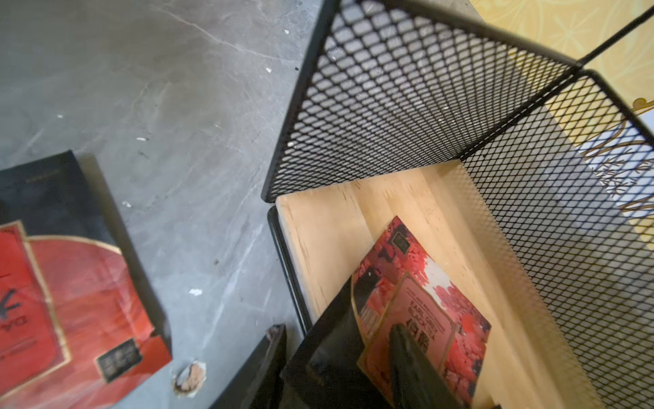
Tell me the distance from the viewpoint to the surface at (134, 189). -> 4.0 in
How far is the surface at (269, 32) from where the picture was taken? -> 7.0 in
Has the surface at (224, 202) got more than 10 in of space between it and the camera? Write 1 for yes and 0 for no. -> 0
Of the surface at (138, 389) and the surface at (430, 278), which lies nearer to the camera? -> The surface at (138, 389)
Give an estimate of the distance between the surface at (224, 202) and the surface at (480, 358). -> 5.8 in
